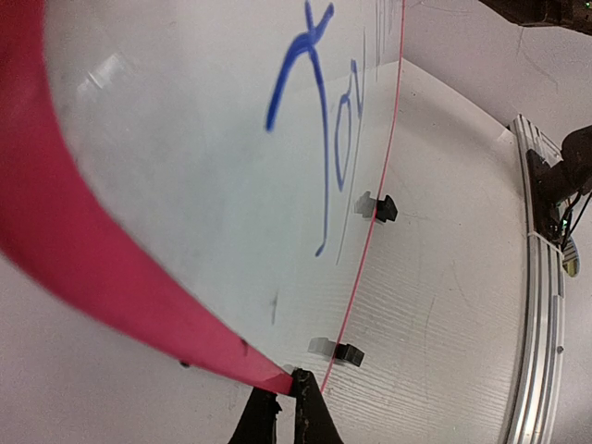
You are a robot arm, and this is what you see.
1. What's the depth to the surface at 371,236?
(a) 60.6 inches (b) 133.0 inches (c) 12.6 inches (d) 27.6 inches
(c) 12.6 inches
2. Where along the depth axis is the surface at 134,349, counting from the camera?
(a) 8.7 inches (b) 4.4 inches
(a) 8.7 inches
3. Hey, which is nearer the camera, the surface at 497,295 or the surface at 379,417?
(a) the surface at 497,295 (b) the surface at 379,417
(b) the surface at 379,417
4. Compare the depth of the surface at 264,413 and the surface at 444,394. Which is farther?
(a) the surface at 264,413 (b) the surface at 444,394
(b) the surface at 444,394
